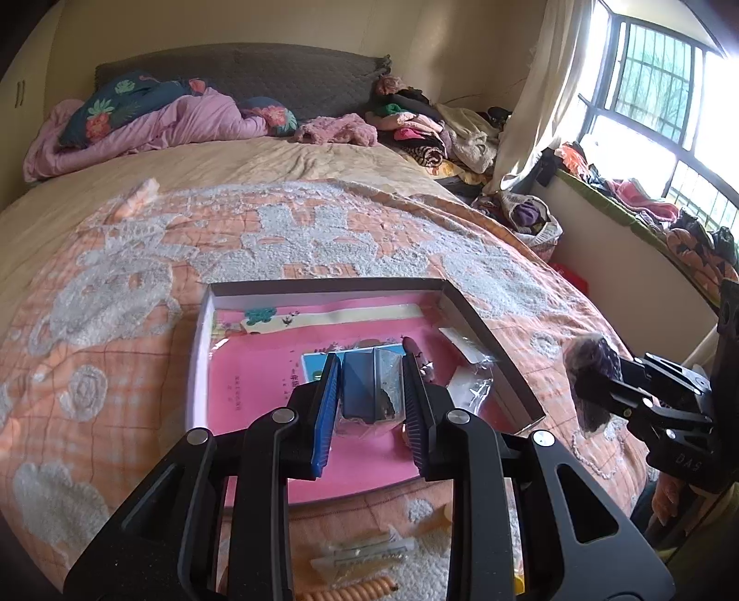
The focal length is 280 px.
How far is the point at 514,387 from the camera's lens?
261 mm

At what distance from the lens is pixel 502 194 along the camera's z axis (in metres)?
1.48

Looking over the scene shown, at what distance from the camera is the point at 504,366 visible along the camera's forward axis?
27.8cm

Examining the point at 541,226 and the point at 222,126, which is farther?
the point at 541,226

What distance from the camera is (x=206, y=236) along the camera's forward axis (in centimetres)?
40.5

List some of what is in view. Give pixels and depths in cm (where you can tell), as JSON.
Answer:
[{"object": "coiled orange hair tie", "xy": [347, 590]}, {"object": "shallow box", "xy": [481, 328], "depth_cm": 31.8}, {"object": "small clear packet", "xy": [370, 389]}]

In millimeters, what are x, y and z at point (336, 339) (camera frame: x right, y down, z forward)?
(-35, 47, 302)

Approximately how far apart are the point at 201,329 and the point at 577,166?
213.2 centimetres

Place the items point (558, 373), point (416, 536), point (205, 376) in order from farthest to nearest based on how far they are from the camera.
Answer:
point (558, 373) > point (205, 376) > point (416, 536)

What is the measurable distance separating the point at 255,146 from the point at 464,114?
4.530 ft

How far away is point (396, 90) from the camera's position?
5.104ft

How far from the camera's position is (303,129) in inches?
45.32

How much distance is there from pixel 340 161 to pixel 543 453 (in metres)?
1.06

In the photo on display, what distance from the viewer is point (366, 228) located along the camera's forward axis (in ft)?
1.77

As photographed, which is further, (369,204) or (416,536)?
(369,204)

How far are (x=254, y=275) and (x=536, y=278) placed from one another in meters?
0.53

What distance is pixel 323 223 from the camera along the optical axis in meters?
0.52

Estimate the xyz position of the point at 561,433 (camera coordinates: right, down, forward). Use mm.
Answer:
(220, 159, 242)
